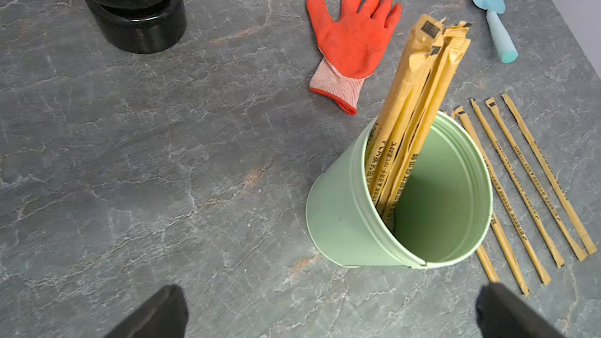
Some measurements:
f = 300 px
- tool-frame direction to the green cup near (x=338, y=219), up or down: down
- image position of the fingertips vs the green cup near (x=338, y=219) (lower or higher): lower
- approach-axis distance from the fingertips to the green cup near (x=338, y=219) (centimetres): 12.0
